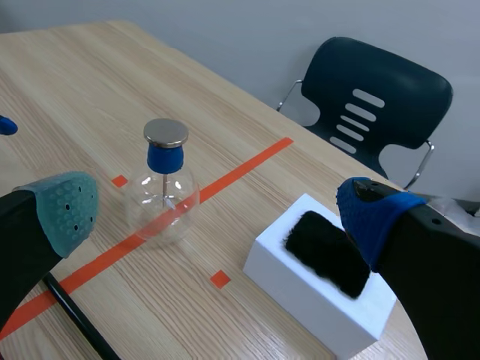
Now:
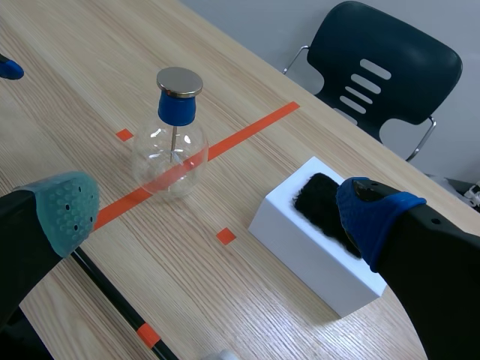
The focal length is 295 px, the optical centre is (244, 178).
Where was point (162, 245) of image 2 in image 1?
[155, 292]
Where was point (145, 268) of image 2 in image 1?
[138, 317]
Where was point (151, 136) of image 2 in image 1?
[143, 183]
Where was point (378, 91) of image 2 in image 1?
[373, 118]
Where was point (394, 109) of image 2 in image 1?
[391, 135]
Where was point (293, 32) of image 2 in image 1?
[287, 67]
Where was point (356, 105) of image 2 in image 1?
[353, 133]
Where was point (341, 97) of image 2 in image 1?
[338, 126]
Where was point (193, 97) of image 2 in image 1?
[180, 146]
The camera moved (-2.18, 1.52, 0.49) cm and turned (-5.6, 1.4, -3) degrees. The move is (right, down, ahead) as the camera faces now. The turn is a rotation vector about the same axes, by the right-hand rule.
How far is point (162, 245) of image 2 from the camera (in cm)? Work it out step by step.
Match in image 1: (155, 292)
Lens distortion: small
Without the rotation = (155, 292) rotated by (5.6, -1.4, 3) degrees = (145, 256)
Disparity in x = 145 - 162 = -17 px
Pixels from centre = 145 - 244 = -99 px
Depth = (focal length * move right - pixels from centre * move ahead) / disparity = (295 * (-2.18) - (-99) * 0.49) / (-17) = (-643.1 - (-48.51)) / (-17) = -594.59 / (-17) = 35.0 cm
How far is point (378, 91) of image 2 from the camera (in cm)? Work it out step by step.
Match in image 1: (373, 118)
Lens distortion: small
Without the rotation = (373, 118) rotated by (5.6, -1.4, 3) degrees = (371, 95)
Disparity in x = 371 - 378 = -7 px, too small to triangulate
Estimated depth ≈ 99.0 cm
